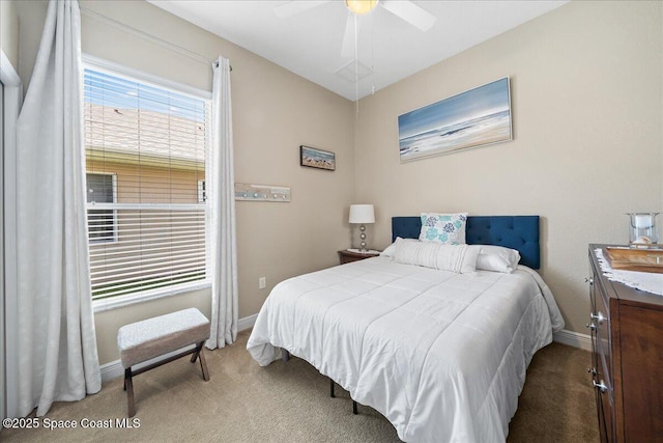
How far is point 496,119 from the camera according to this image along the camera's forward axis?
2.42 meters

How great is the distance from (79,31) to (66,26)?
0.06m

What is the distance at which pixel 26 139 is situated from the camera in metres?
1.46

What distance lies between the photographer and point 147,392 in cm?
167

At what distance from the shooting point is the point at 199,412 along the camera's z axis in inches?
58.9

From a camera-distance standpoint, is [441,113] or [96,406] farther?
[441,113]

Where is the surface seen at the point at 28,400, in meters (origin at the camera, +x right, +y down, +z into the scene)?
(-1.78, 1.06, 1.46)

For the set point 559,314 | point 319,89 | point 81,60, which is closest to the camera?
point 81,60

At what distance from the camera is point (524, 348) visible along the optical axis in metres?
1.57

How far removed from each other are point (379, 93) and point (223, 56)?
1994 mm

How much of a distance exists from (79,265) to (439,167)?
3.28 m

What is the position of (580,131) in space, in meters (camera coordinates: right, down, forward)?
(2.05, -0.74, 2.04)

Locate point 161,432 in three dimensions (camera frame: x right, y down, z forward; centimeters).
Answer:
(-93, 115, 136)

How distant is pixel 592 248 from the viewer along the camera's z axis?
5.01ft

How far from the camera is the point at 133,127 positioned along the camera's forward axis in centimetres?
197

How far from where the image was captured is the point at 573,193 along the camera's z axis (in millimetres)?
2086

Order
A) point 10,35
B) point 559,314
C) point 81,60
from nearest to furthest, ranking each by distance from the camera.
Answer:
point 10,35 → point 81,60 → point 559,314

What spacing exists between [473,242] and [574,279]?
80cm

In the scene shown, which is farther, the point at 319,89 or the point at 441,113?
the point at 319,89

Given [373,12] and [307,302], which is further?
[373,12]

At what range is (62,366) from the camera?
64.0 inches

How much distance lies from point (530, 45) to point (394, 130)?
147 cm

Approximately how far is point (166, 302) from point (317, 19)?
2.76 metres
